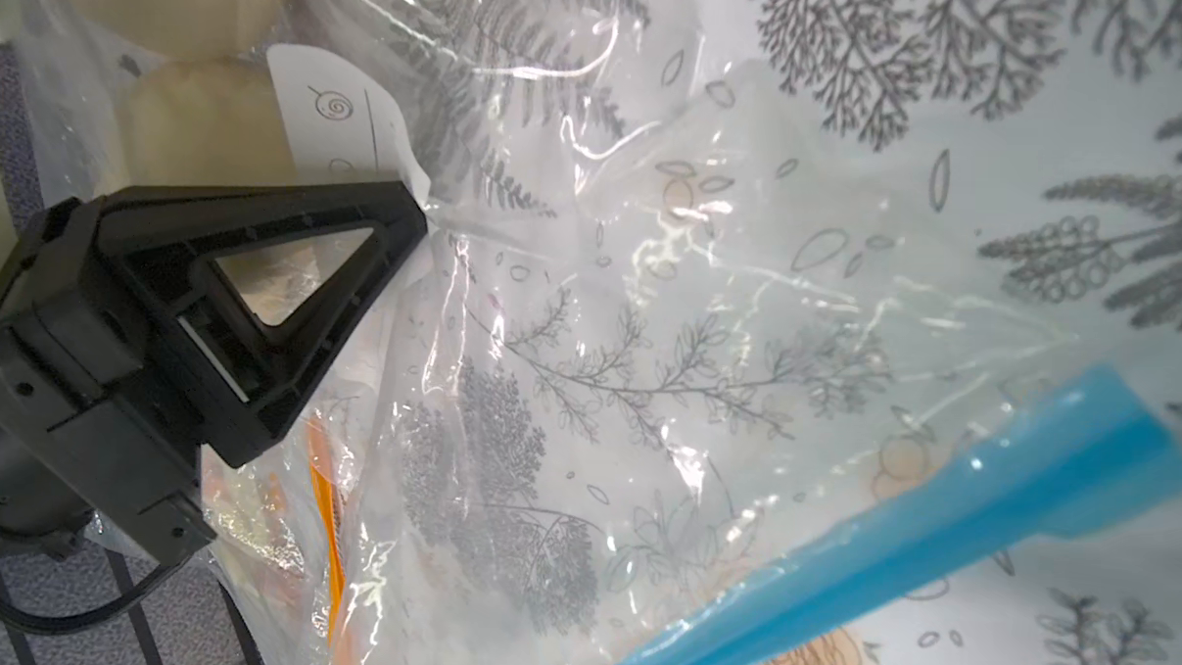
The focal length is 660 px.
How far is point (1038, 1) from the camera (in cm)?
8.2
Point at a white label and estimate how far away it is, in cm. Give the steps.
Location: (343, 120)
Edge pixels: (289, 143), (400, 109)
Size in pixels = √((400 - 289)² + (143 - 109)²) = 116 px
Actual size ≈ 3.3 cm
Distance from the camera = focal length × actual size / size in pixels = 660 × 3.3 / 116 = 18.8 cm
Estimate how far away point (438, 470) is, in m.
0.250
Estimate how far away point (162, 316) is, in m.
0.166
